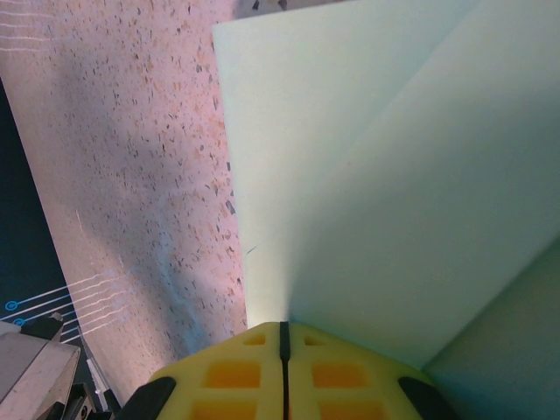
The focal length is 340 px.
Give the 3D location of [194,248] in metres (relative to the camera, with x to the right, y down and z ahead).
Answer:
(-0.033, 0.014, 0.132)

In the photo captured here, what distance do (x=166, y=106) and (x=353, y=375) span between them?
0.329 ft

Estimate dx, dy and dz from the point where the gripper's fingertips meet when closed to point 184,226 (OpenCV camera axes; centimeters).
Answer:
(-3.9, -3.0, 4.0)

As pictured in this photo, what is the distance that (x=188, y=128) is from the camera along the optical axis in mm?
109

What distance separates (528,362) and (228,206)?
0.078 m

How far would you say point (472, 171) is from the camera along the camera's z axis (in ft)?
0.163

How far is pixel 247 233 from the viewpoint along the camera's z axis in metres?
0.096

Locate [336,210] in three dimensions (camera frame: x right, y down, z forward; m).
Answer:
(0.011, -0.001, 0.070)

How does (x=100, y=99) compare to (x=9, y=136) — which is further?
(x=9, y=136)

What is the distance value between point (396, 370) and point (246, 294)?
0.053 metres

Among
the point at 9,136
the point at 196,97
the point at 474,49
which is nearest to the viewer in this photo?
the point at 474,49

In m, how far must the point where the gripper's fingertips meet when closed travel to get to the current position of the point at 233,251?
0.032

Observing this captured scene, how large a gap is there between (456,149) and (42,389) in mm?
120

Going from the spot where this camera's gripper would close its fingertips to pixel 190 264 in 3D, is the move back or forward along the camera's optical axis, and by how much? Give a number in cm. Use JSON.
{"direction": "forward", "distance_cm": 4.6}

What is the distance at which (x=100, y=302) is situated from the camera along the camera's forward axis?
1.185ft

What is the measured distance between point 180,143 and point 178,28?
0.115 feet

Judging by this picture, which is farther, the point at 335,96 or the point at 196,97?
the point at 196,97

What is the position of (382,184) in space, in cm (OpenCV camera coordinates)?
(1.8, -0.5, 6.1)

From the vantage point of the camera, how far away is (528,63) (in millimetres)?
41

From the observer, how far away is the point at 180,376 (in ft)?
0.209

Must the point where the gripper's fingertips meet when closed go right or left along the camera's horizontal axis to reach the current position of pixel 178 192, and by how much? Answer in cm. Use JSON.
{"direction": "left", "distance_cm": 4.0}

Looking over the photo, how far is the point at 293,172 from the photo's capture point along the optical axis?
7.6 cm

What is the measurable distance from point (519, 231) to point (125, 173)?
0.558ft

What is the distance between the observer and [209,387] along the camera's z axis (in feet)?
0.209

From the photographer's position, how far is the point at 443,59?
4.8cm

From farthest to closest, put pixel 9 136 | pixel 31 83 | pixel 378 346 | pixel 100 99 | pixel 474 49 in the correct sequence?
pixel 9 136
pixel 31 83
pixel 100 99
pixel 378 346
pixel 474 49

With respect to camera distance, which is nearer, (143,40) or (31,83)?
(143,40)
